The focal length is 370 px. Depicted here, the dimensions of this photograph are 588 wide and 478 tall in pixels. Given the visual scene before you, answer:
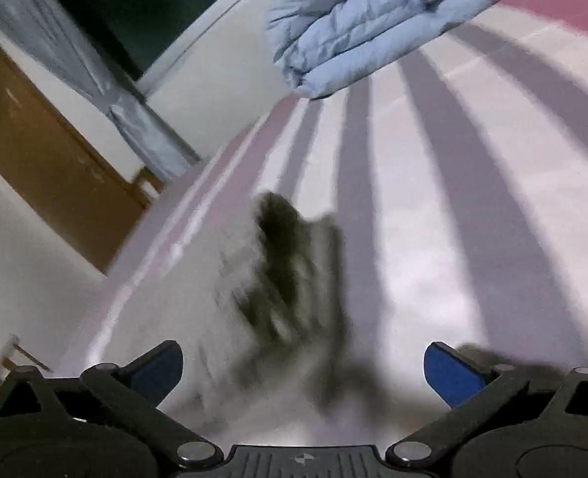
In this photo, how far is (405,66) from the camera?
1.667 ft

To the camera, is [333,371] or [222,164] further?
[222,164]

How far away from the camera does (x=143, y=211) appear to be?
2.09 metres

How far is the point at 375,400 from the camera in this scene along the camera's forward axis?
0.17m

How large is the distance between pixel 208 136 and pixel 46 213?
1457 mm

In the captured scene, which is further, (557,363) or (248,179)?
(248,179)

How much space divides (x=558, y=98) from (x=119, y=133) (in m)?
2.01

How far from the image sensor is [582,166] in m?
0.17

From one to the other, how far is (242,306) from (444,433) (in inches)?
6.68

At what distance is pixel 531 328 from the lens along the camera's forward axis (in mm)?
135

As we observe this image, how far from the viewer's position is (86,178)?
1985 millimetres

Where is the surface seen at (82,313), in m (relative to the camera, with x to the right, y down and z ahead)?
(-1.553, 0.522, 2.330)

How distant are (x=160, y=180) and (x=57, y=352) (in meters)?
1.40

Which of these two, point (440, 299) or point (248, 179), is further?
point (248, 179)

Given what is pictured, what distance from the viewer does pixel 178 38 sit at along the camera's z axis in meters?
1.53

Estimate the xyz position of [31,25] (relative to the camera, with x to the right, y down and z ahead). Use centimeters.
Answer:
(-137.8, -114.2, 131.3)

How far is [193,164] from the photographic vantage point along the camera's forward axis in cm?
177.9
